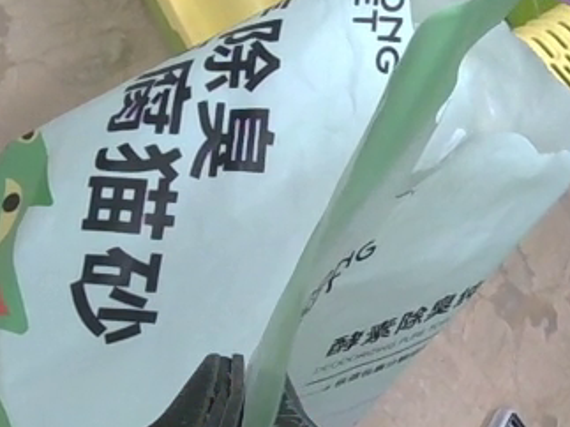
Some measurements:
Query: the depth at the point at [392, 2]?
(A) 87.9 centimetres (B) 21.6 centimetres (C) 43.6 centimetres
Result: (B) 21.6 centimetres
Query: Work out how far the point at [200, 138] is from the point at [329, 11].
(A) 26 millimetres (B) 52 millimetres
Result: (B) 52 millimetres
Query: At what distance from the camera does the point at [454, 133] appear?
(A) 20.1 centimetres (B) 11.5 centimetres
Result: (A) 20.1 centimetres
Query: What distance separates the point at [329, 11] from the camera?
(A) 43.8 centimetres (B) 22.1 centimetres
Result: (B) 22.1 centimetres
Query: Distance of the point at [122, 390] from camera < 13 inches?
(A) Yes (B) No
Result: (A) Yes
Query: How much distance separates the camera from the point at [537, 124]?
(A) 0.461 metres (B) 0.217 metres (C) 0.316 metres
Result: (B) 0.217 metres
